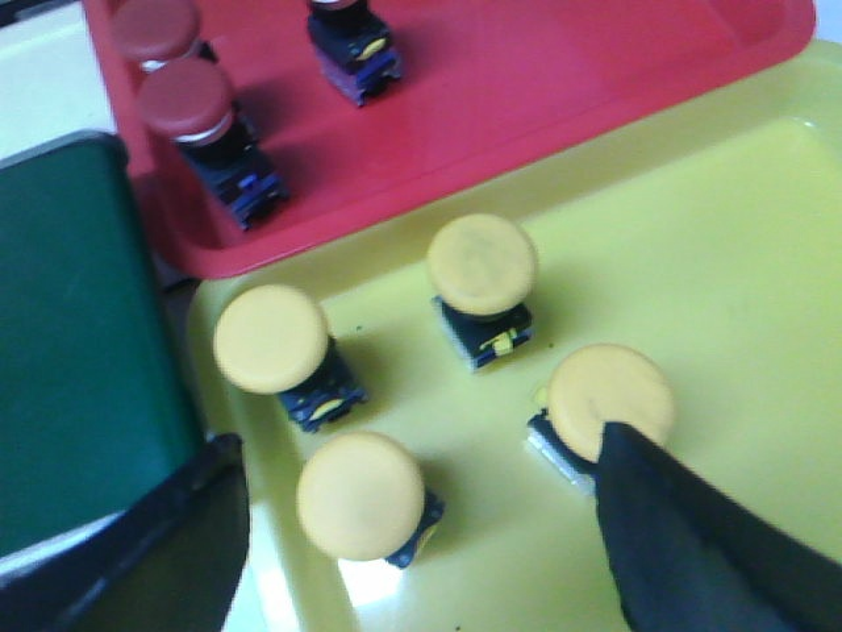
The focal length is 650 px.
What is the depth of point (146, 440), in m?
0.213
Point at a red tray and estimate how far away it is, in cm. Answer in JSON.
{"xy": [509, 82], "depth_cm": 34.0}
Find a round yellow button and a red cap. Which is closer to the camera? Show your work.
Round yellow button: at (270, 336), depth ≈ 21.5 cm
Red cap: at (186, 98), depth ≈ 25.5 cm
Comparison: 21.5 < 25.5
Answer: round yellow button
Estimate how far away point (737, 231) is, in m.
0.300
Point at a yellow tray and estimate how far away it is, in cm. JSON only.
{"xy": [686, 231], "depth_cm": 30.2}
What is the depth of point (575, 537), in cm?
25.5
